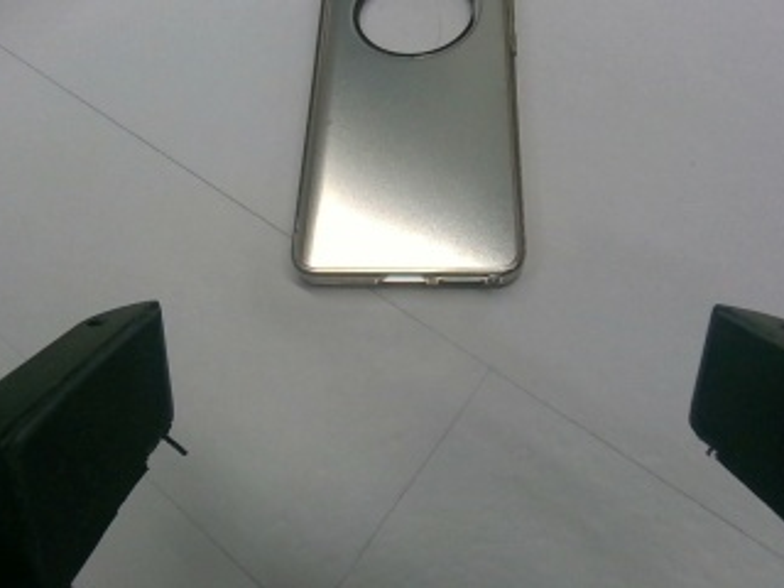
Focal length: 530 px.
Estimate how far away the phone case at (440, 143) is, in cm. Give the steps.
True size: about 8.2 cm
Edges: (305, 143), (518, 143)
Size in the image = 518 - 305 = 213 px
Distance = focal length * true size / size in the image = 530 * 8.2 / 213 = 20.4 cm
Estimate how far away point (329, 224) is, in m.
0.196
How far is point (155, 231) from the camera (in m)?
0.206
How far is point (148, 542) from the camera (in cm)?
16.3
